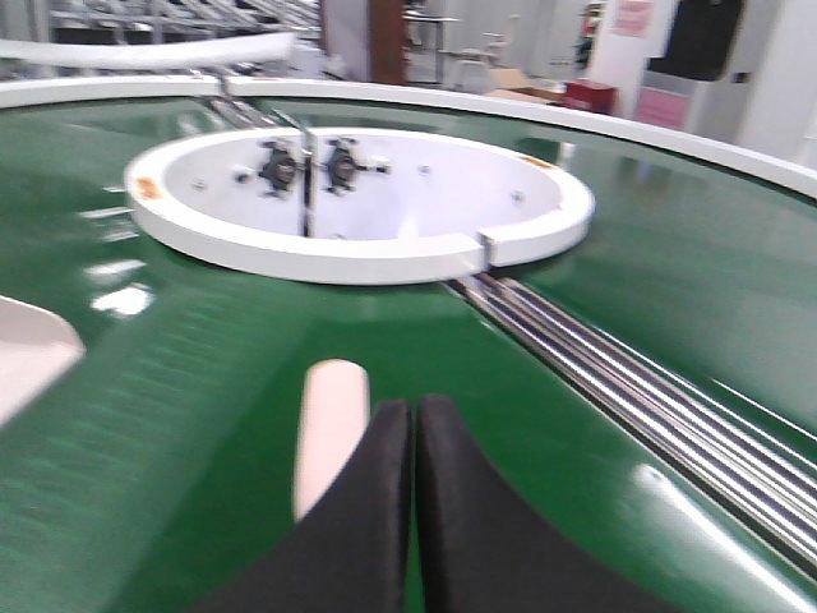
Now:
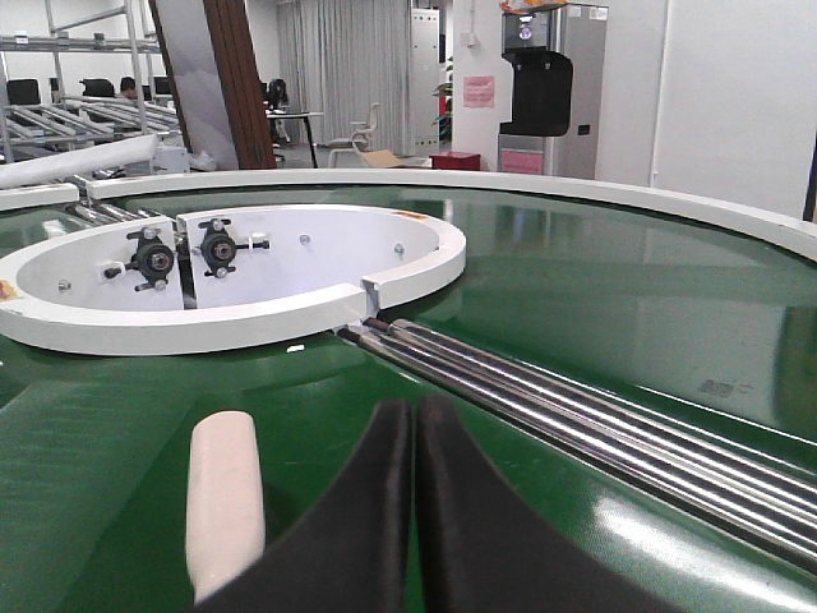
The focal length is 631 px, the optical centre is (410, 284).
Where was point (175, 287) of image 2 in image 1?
[297, 199]
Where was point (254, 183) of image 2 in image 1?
[383, 99]
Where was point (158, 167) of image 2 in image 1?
[293, 68]
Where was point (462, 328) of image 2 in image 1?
[570, 299]
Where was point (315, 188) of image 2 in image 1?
[441, 112]
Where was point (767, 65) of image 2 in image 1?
out of view
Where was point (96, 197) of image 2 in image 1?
[234, 94]
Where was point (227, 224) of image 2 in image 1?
[353, 144]
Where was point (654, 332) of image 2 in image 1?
[777, 342]
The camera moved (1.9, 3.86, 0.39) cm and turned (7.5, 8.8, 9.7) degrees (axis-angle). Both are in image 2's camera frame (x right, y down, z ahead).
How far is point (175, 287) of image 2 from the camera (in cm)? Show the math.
In image 1: (297, 199)
Lens distortion: small
Without the rotation = (297, 199) rotated by (-7.5, -8.8, -9.7) degrees = (189, 309)
Disparity in y = 309 - 287 = 22 px
Pixels from centre = 309 - 284 = 25 px
Depth = (focal length * move down - pixels from centre * move ahead) / disparity = (631 * 3.86 - 25 * 0.39) / 22 = (2435.66 - 9.75) / 22 = 2425.91 / 22 = 110.3 cm
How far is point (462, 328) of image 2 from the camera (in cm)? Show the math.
In image 1: (570, 299)
Lens distortion: small
Without the rotation = (570, 299) rotated by (-7.5, -8.8, -9.7) degrees = (478, 362)
Disparity in y = 362 - 328 = 34 px
Pixels from centre = 362 - 284 = 78 px
Depth = (focal length * move down - pixels from centre * move ahead) / disparity = (631 * 3.86 - 78 * 0.39) / 34 = (2435.66 - 30.42) / 34 = 2405.24 / 34 = 70.7 cm
